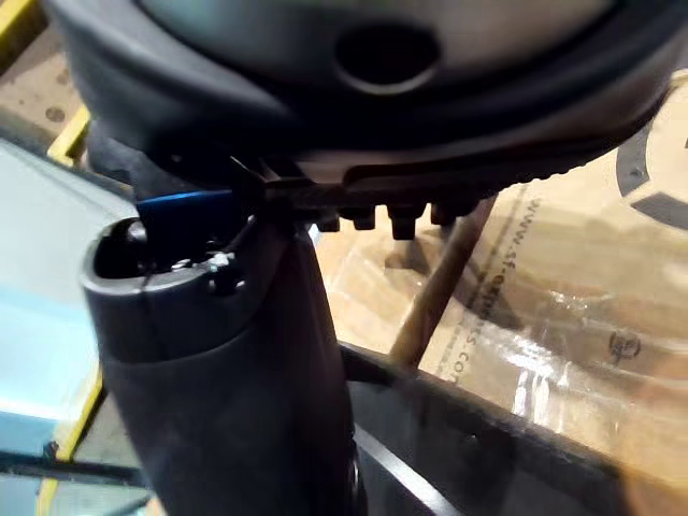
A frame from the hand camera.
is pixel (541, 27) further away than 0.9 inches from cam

yes

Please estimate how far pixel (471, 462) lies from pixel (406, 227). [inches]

3.1 inches

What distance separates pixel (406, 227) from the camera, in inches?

4.1 inches

